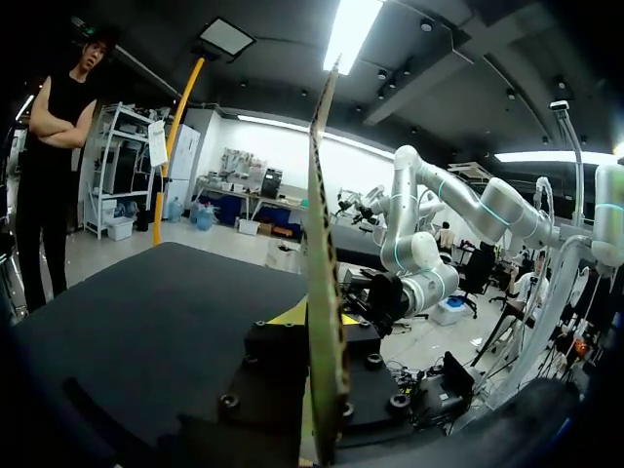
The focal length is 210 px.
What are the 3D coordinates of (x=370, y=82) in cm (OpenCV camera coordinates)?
(103.7, -265.2, 294.2)

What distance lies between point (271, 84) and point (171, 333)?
503.4 cm

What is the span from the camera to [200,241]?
2921mm

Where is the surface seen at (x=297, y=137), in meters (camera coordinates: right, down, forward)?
(-0.389, -2.224, 4.703)

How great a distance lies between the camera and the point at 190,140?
357.9cm

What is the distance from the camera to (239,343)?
332 mm

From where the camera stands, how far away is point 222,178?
449.8 centimetres

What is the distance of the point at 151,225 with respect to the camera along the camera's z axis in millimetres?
2849

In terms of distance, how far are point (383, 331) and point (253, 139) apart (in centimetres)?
518.1

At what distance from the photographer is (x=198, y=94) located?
3.444 metres

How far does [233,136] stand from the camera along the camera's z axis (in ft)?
14.991

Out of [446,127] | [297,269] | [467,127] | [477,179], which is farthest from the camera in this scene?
[477,179]

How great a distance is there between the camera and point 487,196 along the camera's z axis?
0.410 m

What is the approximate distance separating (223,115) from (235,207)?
2.546 m

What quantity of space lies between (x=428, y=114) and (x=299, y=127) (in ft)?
9.729

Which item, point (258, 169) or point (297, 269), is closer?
point (297, 269)

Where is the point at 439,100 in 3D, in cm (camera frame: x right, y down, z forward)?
(225.2, -229.4, 265.7)

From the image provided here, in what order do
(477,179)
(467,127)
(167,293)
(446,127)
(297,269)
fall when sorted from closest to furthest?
(167,293)
(297,269)
(467,127)
(446,127)
(477,179)

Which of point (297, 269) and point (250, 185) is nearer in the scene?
point (297, 269)

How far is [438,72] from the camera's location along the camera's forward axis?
5.297ft

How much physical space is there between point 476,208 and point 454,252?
5425 mm

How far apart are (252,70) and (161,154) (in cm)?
389.7

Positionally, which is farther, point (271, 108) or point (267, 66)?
point (271, 108)
